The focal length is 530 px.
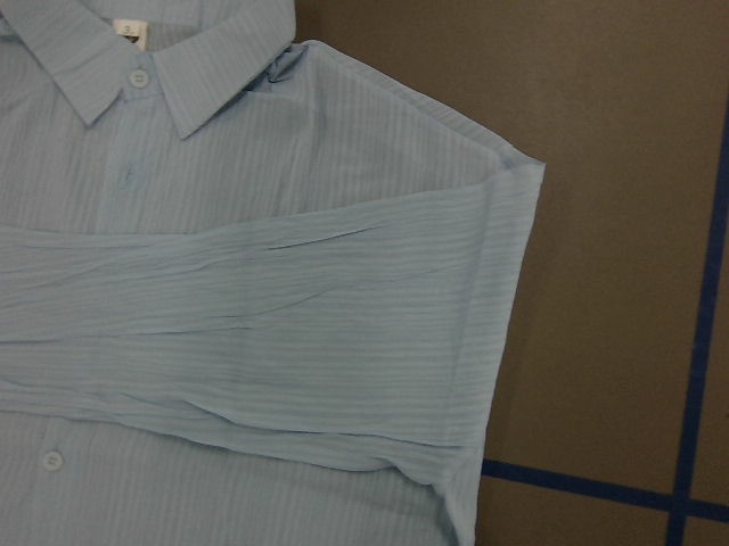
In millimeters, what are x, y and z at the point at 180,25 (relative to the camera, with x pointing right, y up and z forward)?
(-128, 170, 363)

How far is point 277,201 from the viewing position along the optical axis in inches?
13.57

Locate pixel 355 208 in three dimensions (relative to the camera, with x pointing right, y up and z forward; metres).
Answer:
(-0.006, 0.041, 0.341)

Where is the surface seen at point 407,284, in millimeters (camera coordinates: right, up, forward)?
(26, -9, 331)

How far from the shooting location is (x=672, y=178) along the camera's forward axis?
0.334 meters

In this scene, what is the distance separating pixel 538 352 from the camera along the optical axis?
0.325 metres

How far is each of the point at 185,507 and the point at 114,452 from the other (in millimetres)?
56

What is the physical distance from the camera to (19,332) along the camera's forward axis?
0.341m

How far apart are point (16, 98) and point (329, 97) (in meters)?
0.219

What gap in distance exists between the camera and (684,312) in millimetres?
323

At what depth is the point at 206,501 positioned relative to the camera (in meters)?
0.321

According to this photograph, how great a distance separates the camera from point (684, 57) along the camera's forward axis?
34.3 cm

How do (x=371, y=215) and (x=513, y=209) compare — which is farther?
(x=371, y=215)

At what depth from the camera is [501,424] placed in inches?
12.62

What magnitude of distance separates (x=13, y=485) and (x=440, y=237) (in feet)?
1.025

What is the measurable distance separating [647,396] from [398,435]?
0.501 feet

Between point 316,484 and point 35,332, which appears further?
point 35,332

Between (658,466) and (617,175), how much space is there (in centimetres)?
18.0

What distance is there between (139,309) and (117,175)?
0.092m

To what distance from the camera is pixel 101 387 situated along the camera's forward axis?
333 mm

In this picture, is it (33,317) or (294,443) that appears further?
(33,317)
